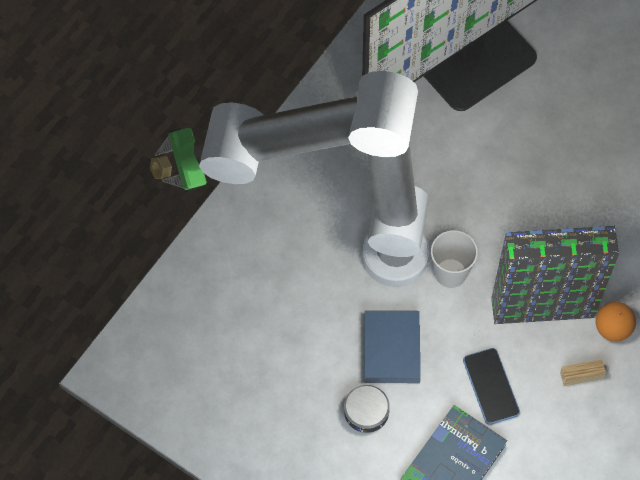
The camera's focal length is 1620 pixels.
Prompt: Let me know the depth of the phone located at x=491, y=386. Give it in metres.
Response: It's about 3.03 m away.

Prompt: How distant is the box located at x=553, y=274 from the spot at x=315, y=332 (metres)?
Response: Looks like 0.49 m.

Prompt: What's the distance to the spot at x=227, y=200 from the camera position (metres)?
Response: About 3.21 m.

Prompt: Does the box located at x=553, y=274 sit beyond the 1.2 m mark from the camera?
Response: yep

Prompt: What distance separates the can located at x=366, y=408 from the camera (metres)?
Response: Approximately 2.99 m.

Prompt: What is the true 3D distance from the spot at x=365, y=416 to the phone located at x=491, y=386 (metres)?
Response: About 0.25 m apart.

Prompt: I want to know how far the block located at x=582, y=372 is from the camera. Give it in metres.
Response: Roughly 3.02 m from the viewpoint.

Prompt: Can you estimate how far the can located at x=366, y=408 is from the block located at x=582, y=372 (metres)?
Response: I get 0.41 m.

